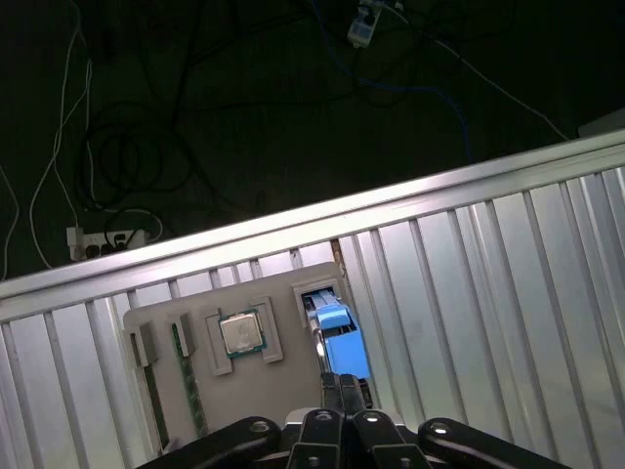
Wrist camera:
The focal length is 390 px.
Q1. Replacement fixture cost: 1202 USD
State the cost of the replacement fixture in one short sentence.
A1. The replacement fixture costs 1202 USD.

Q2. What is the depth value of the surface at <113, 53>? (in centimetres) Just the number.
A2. 119.4

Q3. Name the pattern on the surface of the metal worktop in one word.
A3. Ribbed

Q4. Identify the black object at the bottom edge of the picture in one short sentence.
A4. It is a robot gripper.

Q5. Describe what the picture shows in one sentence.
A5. A black gripper is over a ribbed metal worktop with a grey fixture holding a processor chip, a green circuit stick and a blue part, while cables lie on the dark floor beyond.

